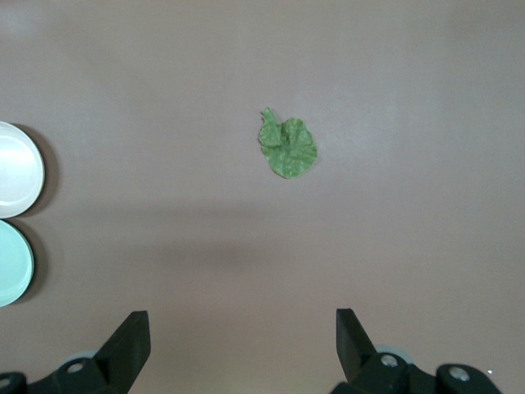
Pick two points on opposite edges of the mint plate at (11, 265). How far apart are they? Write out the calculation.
Physical size ≈ 14.7 cm
Edge pixels: (17, 230), (17, 299)
Apparent size = 299 − 230 = 69 px
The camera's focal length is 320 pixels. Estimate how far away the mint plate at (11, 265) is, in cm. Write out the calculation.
Distance = focal length × physical size ÷ apparent size = 320 × 14.7 ÷ 69 = 68.2 cm
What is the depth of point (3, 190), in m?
0.66
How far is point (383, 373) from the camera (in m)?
0.10
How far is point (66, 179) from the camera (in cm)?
65.7
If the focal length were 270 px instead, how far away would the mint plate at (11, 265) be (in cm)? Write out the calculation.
Distance = focal length × physical size ÷ apparent size = 270 × 14.7 ÷ 69 = 57.5 cm
